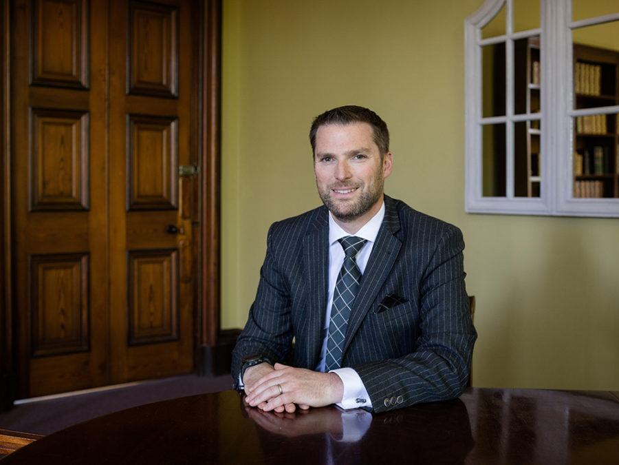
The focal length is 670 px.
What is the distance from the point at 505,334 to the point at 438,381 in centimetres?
168

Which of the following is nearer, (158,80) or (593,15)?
(593,15)

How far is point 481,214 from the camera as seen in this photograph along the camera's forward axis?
3.09 m

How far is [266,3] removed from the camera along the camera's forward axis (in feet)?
14.3

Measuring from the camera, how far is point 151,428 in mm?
1224

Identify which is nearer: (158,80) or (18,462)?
(18,462)

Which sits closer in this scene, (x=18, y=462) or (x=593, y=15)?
(x=18, y=462)

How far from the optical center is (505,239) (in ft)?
9.80

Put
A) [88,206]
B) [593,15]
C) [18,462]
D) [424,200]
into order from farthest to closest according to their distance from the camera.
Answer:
[88,206]
[424,200]
[593,15]
[18,462]

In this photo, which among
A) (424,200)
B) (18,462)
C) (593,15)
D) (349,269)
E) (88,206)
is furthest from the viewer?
(88,206)

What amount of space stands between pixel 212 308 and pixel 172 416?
317cm

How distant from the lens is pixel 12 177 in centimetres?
374

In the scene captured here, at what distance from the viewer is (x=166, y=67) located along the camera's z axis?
4267 mm

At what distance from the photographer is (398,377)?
4.73 feet

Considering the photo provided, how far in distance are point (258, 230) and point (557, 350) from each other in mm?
2218

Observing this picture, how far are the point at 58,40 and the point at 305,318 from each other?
9.23ft

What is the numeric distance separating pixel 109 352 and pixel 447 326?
297cm

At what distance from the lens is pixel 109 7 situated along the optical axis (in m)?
4.04

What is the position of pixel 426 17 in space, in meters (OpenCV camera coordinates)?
(0.58, -1.06, 3.30)

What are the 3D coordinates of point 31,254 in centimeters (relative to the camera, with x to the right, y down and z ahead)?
(-160, 13, 383)

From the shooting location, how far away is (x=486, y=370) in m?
3.11

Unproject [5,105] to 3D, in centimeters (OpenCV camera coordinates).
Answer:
(-168, -71, 368)

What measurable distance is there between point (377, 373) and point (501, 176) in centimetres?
183
